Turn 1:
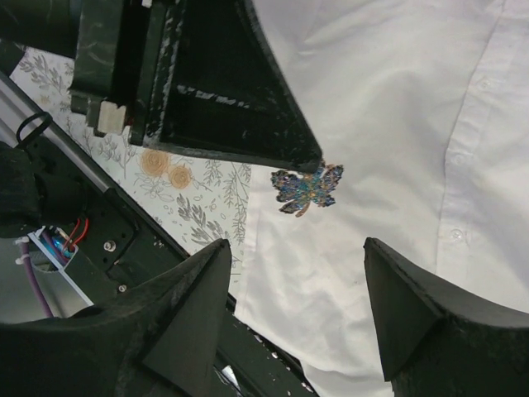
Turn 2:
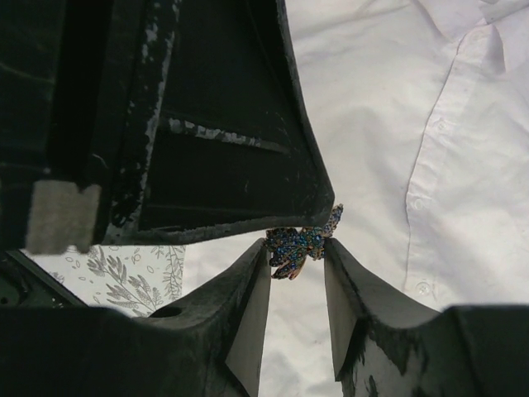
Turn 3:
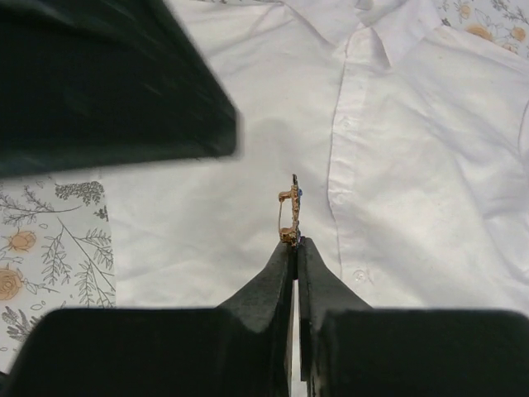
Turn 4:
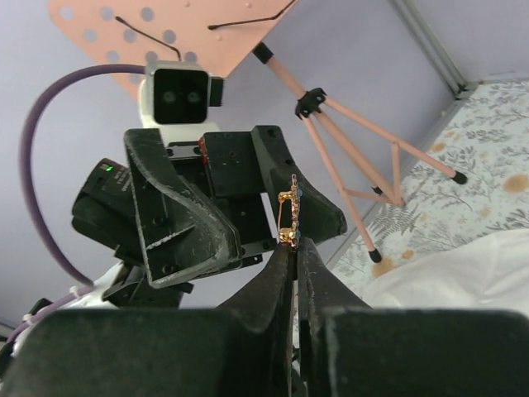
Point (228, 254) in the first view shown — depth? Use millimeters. 146mm from the camera.
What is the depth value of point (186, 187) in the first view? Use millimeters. Point (186, 187) in the first view sits about 437mm away.
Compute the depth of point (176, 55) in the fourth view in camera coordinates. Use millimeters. Around 558mm.
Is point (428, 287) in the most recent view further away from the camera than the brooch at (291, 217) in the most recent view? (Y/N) Y.
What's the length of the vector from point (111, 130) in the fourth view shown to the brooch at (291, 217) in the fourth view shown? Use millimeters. Best guess: 619mm.
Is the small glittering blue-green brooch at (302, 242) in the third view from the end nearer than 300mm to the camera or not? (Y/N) Y.
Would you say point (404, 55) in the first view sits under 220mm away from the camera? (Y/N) N.
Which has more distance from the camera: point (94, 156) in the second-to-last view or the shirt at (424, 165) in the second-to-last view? The shirt at (424, 165) in the second-to-last view sits farther back.
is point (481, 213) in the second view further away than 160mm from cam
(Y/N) Y.
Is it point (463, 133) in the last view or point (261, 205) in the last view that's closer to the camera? That would be point (261, 205) in the last view.
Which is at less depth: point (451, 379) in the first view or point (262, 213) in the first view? Looks like point (451, 379) in the first view.
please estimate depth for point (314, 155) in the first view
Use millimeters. It's roughly 173mm from the lens.
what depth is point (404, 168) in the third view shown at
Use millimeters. Depth: 356mm.
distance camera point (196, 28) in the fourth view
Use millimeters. It's roughly 548mm from the lens.
